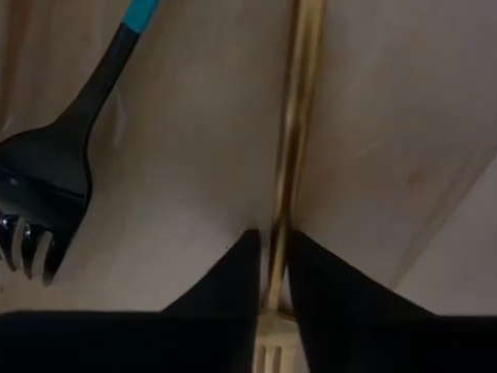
What depth would a depth sensor at the camera report for the gold fork at pixel (299, 114)?

approximately 8.1 cm

Is pixel (71, 301) at a shallower depth than pixel (360, 315)? Answer yes or no.

no

please estimate depth for pixel (95, 330)

approximately 3.4 cm

Could you estimate how far pixel (470, 186) is from the camera?

approximately 9.2 cm

Give the 3D distance separating pixel (360, 315) and the gold fork at pixel (299, 114).

approximately 4.7 cm

Give the depth of pixel (388, 211) relative to the camera.

approximately 9.5 cm

What's the z-distance of pixel (250, 299) from the camera?

approximately 6.4 cm

For this image, determine the depth of pixel (493, 45).

approximately 7.7 cm

